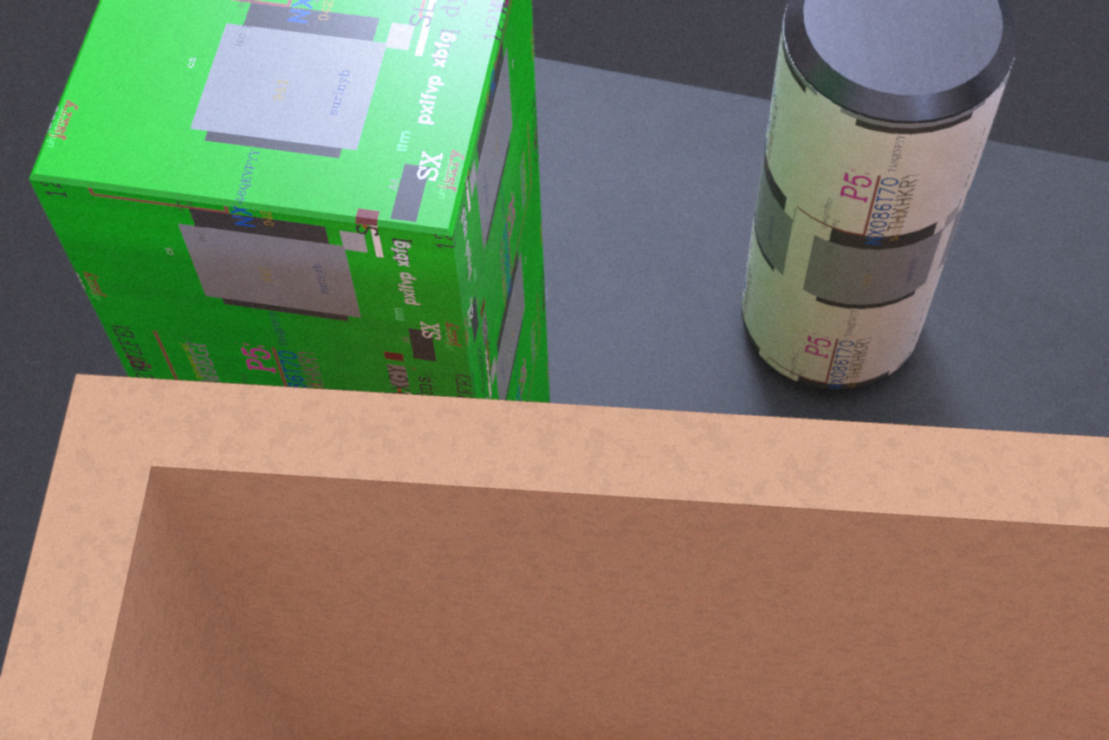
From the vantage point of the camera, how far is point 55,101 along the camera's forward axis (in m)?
1.674

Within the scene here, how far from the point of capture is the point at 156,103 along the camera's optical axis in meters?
0.278

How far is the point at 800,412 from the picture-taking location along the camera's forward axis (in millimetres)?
481

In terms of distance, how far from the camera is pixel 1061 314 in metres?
0.495

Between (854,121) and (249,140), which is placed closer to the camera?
(249,140)

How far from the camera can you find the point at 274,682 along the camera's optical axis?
0.313 meters

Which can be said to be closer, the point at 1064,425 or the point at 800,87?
the point at 800,87

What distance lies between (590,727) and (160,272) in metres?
0.119

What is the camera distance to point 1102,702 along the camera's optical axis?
0.286m

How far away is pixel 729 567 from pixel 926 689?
0.061 m

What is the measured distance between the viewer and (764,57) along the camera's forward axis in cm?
168.4

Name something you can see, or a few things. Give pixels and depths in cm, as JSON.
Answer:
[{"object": "box", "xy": [308, 193], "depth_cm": 26.8}]

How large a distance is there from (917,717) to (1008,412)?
0.646 feet

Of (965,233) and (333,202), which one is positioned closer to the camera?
(333,202)

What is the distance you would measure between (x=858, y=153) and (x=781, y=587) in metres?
0.159

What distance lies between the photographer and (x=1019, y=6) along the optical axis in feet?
5.609

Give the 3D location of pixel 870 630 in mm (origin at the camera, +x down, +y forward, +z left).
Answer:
(41, 265, -50)

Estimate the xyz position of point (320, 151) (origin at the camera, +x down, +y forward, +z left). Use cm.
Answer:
(-3.6, 27.2, 3.8)
